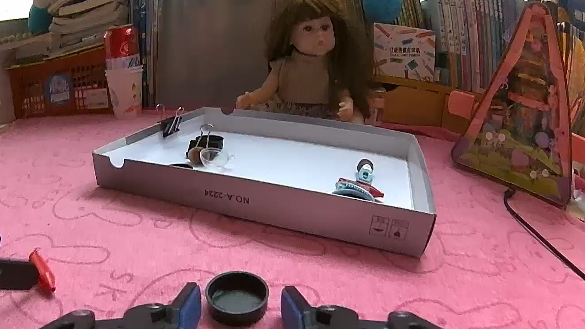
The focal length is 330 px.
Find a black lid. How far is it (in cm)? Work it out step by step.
Location: (237, 296)
Endpoints: (237, 271), (237, 326)
Apparent span = 326 - 271 = 55 px
True span ≈ 2.7 cm
Distance = focal length * true span / apparent span = 330 * 2.7 / 55 = 16.2 cm
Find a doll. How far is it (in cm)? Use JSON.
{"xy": [321, 61], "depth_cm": 46.6}
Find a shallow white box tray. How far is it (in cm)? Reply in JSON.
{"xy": [288, 161], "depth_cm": 36.8}
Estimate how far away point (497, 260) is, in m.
0.203
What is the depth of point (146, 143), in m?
0.372
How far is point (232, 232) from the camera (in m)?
0.242
